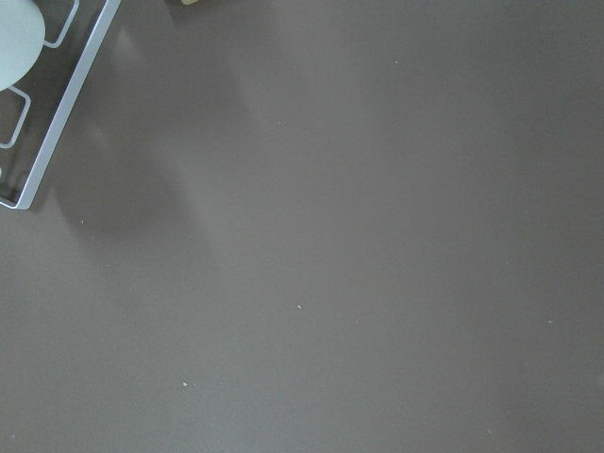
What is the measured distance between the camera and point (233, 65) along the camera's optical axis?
0.338 meters

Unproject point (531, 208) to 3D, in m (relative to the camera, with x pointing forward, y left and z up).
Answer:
(0.325, -0.170, 0.016)

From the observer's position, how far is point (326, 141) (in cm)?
33.4

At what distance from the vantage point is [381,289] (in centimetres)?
33.2

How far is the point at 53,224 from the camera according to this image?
13.72 inches

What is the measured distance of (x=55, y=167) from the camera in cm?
34.8

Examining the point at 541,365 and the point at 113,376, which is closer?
the point at 541,365

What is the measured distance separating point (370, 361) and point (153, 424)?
0.580 ft

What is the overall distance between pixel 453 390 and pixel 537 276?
10.5 cm

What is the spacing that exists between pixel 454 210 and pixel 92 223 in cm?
28.0

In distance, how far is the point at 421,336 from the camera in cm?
33.0

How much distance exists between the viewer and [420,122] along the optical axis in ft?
1.081

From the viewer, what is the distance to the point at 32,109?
34.4cm

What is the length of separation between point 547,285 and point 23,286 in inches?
15.98

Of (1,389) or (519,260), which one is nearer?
(519,260)

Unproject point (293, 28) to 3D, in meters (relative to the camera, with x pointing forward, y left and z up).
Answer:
(0.335, 0.007, 0.153)

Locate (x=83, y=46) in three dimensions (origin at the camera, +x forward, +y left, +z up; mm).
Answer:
(342, 171, 143)

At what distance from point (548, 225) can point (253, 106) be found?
0.238m

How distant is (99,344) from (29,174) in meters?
0.144

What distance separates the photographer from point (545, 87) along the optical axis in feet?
1.061
